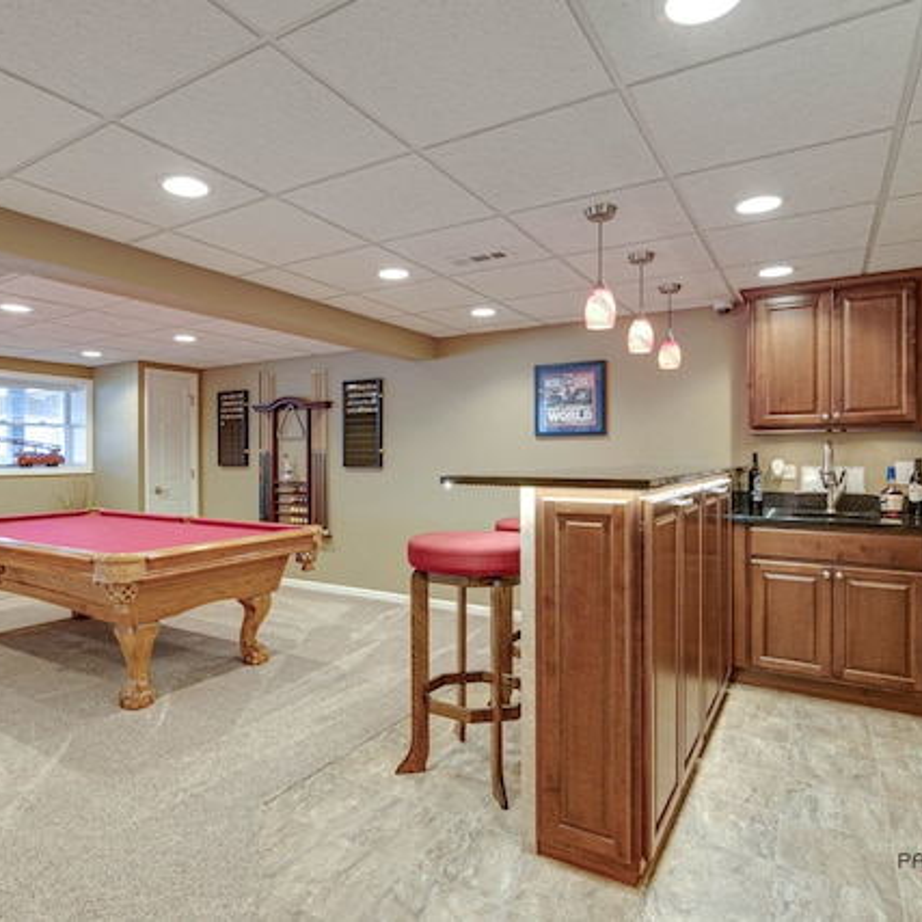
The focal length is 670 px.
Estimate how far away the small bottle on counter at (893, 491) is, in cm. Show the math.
Edge pixels: (895, 464), (890, 517)
Real size ≈ 29.5 cm
Apparent size = √((895 - 890)² + (517 - 464)²) = 53 px
Distance = focal length · real size / apparent size = 670 · 29.5 / 53 = 372.9 cm
